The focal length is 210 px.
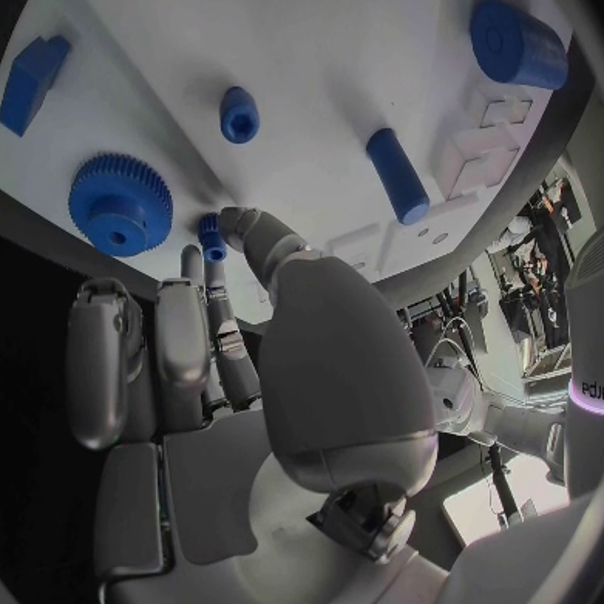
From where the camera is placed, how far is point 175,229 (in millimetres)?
117

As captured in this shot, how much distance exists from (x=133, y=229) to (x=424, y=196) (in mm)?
137

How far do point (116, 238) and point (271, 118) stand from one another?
0.095 metres

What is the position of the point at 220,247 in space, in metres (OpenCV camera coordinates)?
(-0.051, -0.027, 0.122)

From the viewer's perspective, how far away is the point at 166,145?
0.070 metres

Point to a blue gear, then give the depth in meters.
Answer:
(119, 201), 0.068 meters

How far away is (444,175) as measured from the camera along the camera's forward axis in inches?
5.07

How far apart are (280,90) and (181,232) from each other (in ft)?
0.328

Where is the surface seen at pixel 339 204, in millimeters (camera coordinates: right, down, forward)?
(25, -51, 130)

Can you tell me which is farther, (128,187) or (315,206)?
(315,206)

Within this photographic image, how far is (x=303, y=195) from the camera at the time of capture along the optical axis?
114mm

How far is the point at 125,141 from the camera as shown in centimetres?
5.9

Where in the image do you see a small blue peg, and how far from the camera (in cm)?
[213,241], 11.9 cm

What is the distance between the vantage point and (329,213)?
5.89 inches

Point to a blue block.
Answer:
(31,79)

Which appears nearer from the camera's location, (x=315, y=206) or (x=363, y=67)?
(x=363, y=67)

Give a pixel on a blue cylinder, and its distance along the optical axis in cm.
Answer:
[399,173], 7.9 cm

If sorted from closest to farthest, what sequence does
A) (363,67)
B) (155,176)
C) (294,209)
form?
(363,67)
(155,176)
(294,209)

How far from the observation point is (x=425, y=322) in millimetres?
1598

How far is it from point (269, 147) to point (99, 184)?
81 mm

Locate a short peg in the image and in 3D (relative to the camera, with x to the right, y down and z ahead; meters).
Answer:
[238,111], at (-0.018, -0.046, 0.050)

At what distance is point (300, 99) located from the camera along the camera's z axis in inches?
2.54
